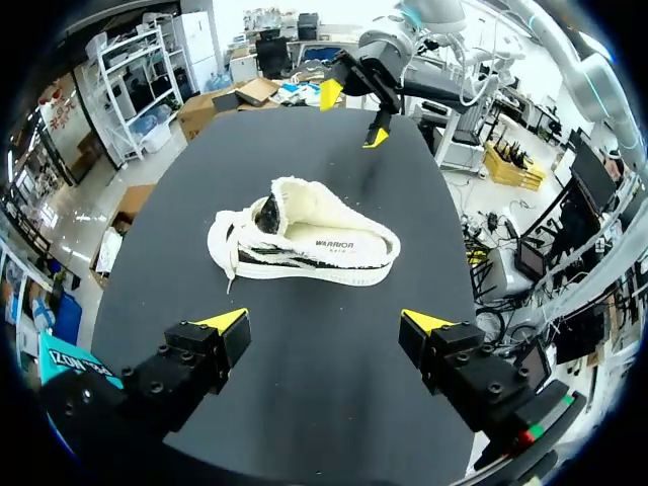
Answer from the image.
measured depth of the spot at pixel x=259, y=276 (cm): 27.9
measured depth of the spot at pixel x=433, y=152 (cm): 153.0
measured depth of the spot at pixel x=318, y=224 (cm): 29.0
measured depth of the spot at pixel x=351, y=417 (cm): 18.5
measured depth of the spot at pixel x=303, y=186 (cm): 22.4
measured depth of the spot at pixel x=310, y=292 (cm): 27.4
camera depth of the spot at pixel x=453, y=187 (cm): 150.0
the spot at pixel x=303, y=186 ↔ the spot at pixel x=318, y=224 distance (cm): 7.7
